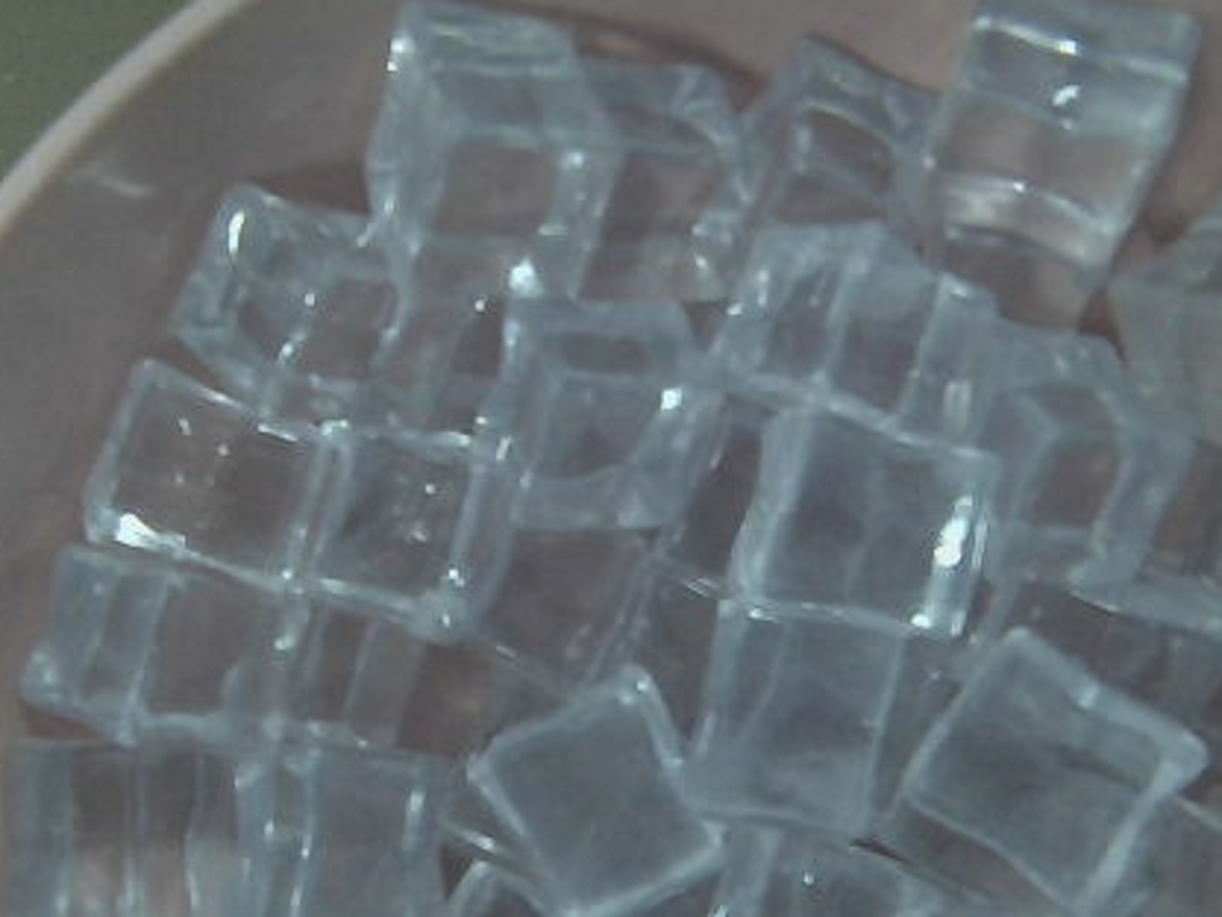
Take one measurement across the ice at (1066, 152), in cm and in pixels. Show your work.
Actual size ≈ 2.4 cm
Endpoints: (940, 103), (1148, 184)
Size in the image = √((1148 - 940)² + (184 - 103)²) = 223 px
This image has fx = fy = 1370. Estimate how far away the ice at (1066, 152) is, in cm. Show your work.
Depth = focal length × actual size / size in the image = 1370 × 2.4 / 223 = 14.7 cm
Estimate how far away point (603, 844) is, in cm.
15.5
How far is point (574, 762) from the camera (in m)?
0.157
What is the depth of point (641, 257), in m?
0.156
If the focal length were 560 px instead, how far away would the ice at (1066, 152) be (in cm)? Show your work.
Depth = focal length × actual size / size in the image = 560 × 2.4 / 223 = 6.0 cm
